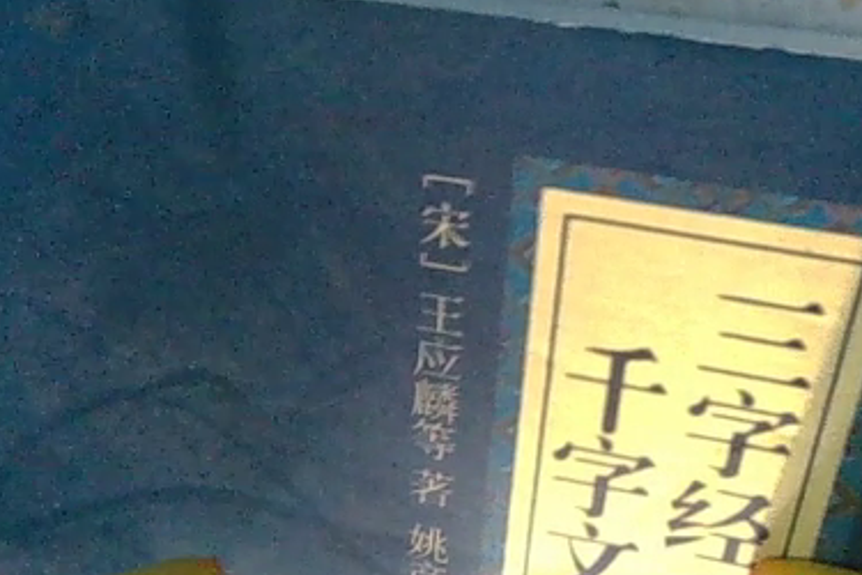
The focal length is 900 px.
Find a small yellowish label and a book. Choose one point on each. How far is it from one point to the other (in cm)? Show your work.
Small yellowish label: at (699, 346), depth ≈ 8.2 cm
Book: at (486, 318), depth ≈ 8.6 cm
Gap across the image ≈ 2.0 cm
Depth gap = 8.6 − 8.2 = 0.4 cm
Straight-line distance = √(gap across the image² + depth gap²) = √(2.0² + 0.4²) = 2.0 cm
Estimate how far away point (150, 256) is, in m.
0.093
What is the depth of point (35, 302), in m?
0.099
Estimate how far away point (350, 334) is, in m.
0.091
